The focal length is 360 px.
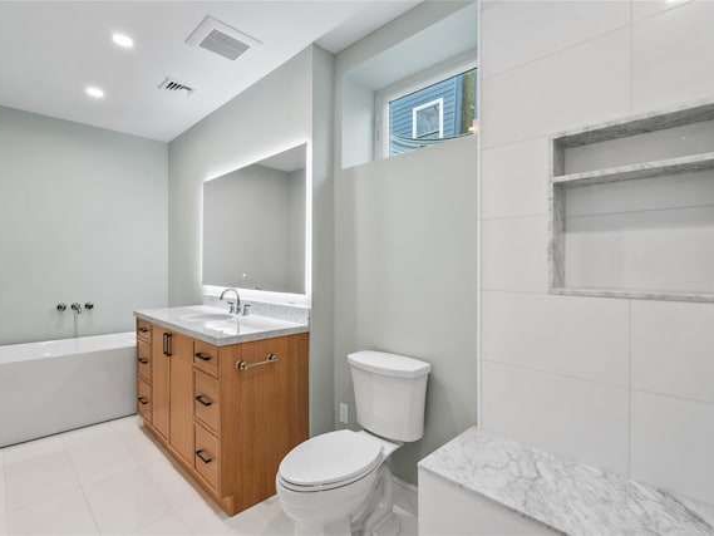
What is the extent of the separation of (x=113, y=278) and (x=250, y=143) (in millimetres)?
2053

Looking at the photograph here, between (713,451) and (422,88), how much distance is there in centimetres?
208

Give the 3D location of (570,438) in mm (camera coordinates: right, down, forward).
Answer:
(748, 597, 1263)

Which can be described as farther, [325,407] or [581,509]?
[325,407]

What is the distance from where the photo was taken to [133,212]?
12.1ft

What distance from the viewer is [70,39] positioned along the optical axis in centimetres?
213

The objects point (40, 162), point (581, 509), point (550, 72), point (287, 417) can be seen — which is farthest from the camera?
point (40, 162)

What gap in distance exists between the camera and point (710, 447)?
101cm

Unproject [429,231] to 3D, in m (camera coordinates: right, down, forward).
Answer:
(0.37, -0.18, 1.83)

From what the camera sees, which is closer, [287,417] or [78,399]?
[287,417]

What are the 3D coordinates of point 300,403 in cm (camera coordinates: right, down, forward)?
(-33, 79, 213)

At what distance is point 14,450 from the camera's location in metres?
2.51

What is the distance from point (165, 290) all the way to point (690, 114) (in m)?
4.19

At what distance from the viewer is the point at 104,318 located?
139 inches

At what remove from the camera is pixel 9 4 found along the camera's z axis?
6.09 feet

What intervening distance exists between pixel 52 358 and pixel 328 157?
2492mm

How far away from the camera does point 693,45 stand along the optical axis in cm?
104

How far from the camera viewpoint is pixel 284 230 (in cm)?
243

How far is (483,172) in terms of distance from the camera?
149cm

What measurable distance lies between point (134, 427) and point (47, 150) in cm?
250

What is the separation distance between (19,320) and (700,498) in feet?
14.3

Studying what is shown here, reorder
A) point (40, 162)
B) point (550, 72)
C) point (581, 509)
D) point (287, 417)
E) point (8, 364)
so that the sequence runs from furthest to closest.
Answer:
point (40, 162), point (8, 364), point (287, 417), point (550, 72), point (581, 509)
